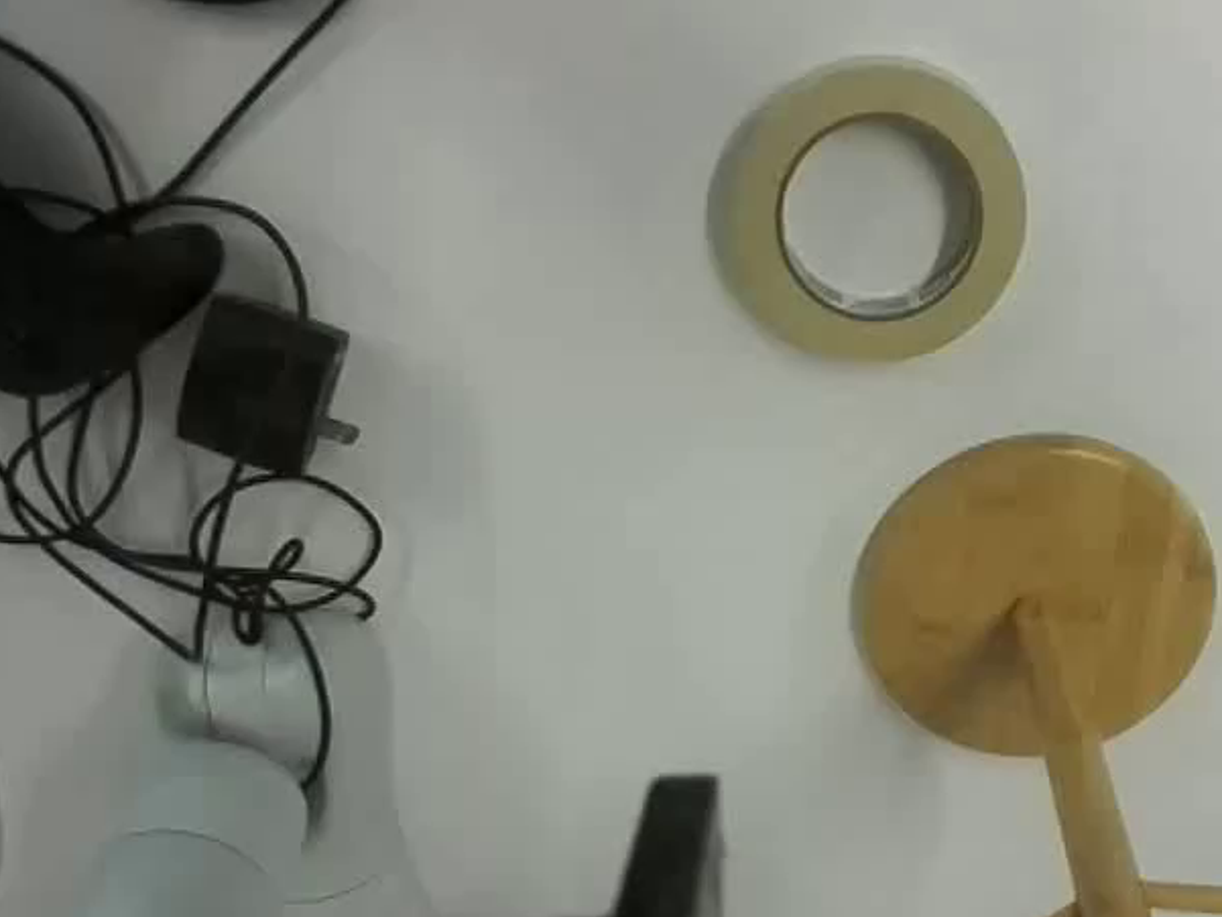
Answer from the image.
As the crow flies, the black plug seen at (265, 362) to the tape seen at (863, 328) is 24.0 centimetres.
